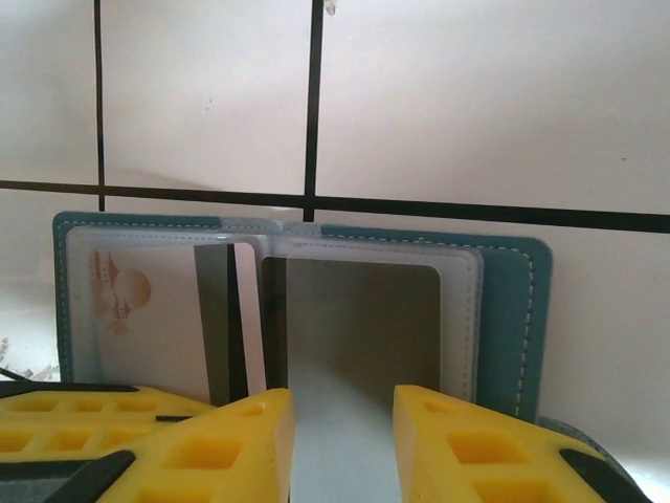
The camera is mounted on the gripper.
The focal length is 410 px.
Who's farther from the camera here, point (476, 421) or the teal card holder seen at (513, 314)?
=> The teal card holder seen at (513, 314).
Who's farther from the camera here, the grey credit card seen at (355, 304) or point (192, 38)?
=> Point (192, 38).
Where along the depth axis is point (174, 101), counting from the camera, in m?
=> About 0.147 meters.
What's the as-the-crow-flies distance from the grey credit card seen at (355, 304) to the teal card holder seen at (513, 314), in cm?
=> About 3.9 centimeters.
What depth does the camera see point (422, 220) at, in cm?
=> About 11.1 centimeters.
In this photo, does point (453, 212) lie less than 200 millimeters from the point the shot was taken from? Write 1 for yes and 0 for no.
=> 1
